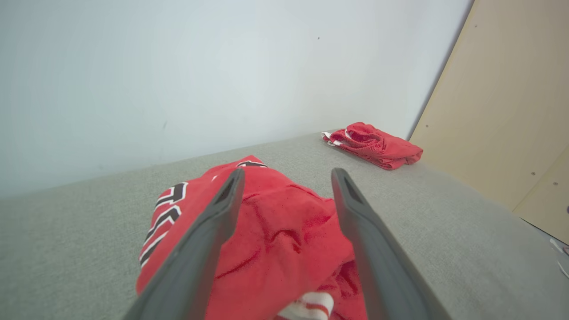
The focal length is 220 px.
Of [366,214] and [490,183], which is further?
[490,183]

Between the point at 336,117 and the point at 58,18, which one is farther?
the point at 336,117

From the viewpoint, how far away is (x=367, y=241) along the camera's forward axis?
71 millimetres

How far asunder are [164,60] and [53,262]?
0.361 m

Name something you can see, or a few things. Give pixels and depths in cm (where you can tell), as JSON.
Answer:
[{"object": "jersey", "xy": [284, 231]}, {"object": "tan panel", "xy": [511, 110], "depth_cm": 75.0}]

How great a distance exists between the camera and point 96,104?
0.355 metres

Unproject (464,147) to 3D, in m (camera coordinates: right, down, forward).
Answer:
(0.791, -0.098, 0.917)

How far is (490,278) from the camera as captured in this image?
0.839 ft

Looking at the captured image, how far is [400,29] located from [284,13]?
514 millimetres

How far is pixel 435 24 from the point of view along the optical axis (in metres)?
0.847

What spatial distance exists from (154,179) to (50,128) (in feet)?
0.805

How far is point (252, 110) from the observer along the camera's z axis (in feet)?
1.822

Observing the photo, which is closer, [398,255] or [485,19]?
[398,255]

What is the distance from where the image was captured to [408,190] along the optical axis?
0.378 meters

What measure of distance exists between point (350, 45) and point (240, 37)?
0.370 metres

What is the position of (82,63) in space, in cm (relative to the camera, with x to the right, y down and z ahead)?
(-32.1, -16.8, 31.8)

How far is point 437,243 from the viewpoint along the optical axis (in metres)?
0.282

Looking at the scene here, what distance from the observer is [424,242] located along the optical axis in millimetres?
276
